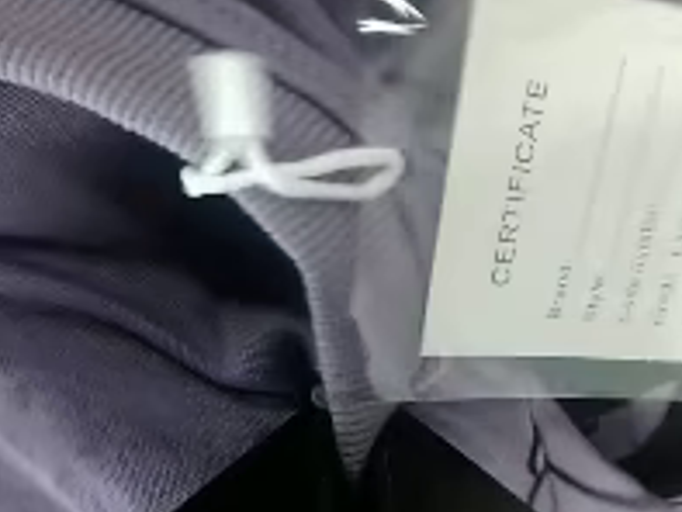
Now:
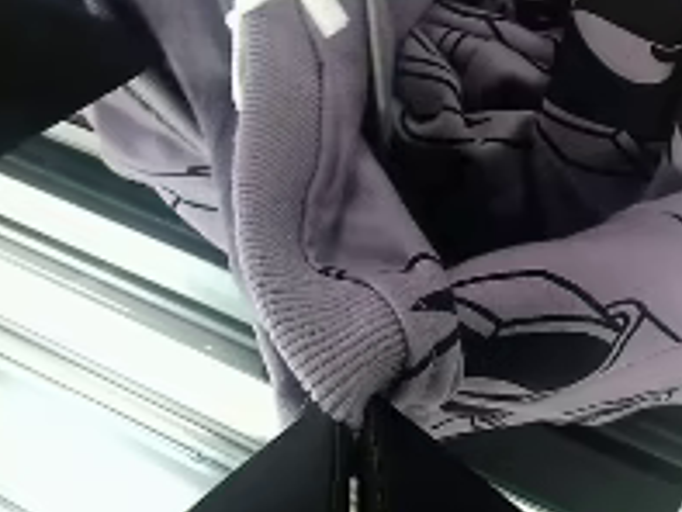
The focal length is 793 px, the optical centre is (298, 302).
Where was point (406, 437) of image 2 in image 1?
on the gripper
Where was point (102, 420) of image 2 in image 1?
out of view
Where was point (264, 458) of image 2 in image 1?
on the gripper
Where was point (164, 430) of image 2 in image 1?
out of view
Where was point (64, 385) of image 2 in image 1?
out of view
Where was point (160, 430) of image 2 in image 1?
out of view
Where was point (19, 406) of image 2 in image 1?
out of view
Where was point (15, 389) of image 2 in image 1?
out of view
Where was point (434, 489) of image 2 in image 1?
on the gripper
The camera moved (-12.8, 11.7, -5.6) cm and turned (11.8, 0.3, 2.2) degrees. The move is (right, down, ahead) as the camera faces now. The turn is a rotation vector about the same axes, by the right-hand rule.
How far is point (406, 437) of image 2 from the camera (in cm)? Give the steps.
In image 1: it moves with the camera, so can't triangulate
Depth: about 13.6 cm
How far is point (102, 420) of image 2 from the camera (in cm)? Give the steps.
In image 1: out of view, so can't triangulate
Depth: about 46.2 cm
